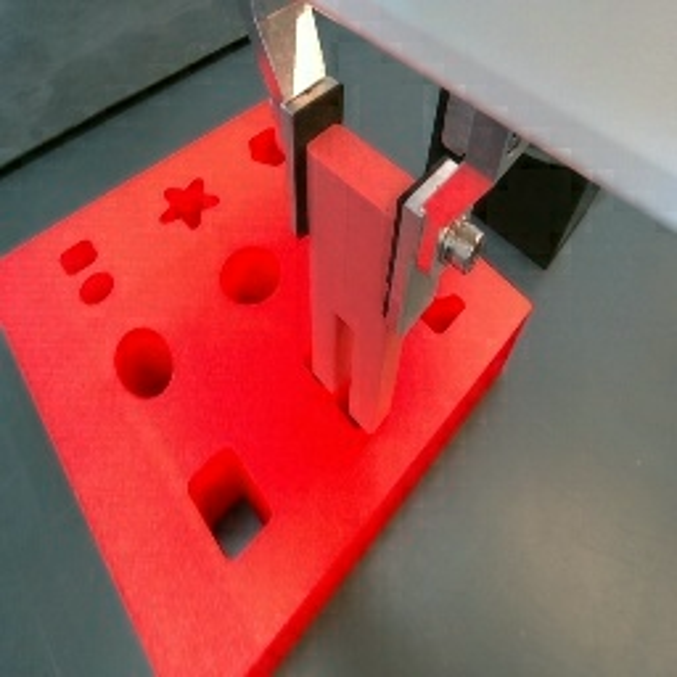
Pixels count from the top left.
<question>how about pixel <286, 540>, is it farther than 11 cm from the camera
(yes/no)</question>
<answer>Yes.</answer>
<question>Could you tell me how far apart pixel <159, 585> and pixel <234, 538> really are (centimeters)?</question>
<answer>6.0</answer>
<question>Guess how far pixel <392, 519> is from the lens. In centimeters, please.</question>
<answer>22.8</answer>
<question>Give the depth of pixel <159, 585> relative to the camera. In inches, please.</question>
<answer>6.5</answer>
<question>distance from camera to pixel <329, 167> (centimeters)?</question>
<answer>12.5</answer>
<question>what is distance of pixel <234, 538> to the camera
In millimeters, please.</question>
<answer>223</answer>
